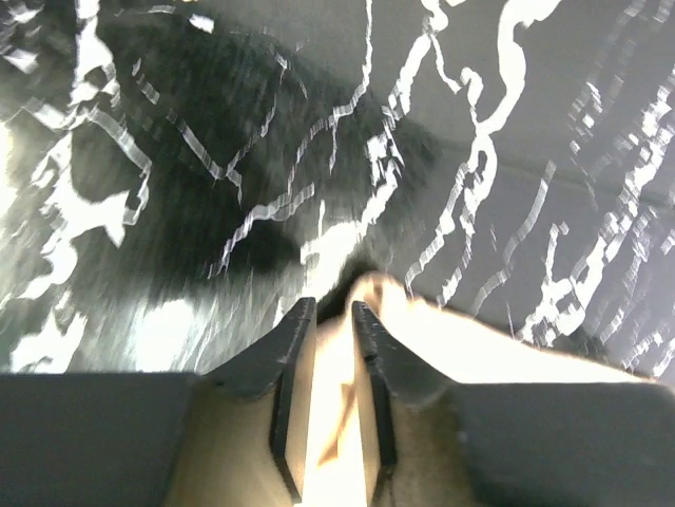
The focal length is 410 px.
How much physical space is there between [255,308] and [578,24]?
183 mm

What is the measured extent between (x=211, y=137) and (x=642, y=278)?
1.020ft

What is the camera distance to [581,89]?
193 millimetres

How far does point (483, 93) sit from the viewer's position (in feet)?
0.553

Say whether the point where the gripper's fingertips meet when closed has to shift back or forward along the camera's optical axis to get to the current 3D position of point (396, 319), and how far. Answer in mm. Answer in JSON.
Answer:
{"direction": "forward", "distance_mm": 39}

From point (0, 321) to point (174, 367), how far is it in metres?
0.056

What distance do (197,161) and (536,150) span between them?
0.507 ft

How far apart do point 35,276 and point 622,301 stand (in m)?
0.342

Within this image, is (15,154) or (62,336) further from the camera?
(62,336)

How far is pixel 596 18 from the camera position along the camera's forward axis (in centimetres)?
18.0

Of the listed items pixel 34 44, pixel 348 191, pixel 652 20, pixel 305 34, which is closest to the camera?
pixel 34 44

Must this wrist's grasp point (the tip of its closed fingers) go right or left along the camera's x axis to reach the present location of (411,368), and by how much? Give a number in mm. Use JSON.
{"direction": "right", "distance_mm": 17}

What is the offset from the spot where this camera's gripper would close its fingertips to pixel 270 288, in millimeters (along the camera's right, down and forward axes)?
(-25, -7, 11)

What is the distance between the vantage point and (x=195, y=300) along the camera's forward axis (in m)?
0.148

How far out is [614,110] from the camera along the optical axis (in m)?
0.209

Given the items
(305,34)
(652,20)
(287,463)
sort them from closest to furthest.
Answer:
(287,463), (305,34), (652,20)

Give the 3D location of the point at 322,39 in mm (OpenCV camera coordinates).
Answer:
(-5, -71, 133)

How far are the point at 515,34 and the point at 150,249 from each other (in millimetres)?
162

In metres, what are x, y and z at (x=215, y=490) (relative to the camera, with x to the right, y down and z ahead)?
(-0.015, 0.028, 0.049)

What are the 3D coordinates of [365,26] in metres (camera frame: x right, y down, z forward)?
(0.009, -0.077, 0.137)

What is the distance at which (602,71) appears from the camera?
7.65 inches

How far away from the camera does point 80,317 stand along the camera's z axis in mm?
133

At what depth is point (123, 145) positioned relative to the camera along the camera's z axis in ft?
0.392

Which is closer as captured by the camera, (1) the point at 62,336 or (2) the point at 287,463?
(2) the point at 287,463

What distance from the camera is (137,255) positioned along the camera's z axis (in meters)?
0.133

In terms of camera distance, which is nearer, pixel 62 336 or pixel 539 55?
pixel 62 336

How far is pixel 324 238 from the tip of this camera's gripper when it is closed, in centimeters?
3.0
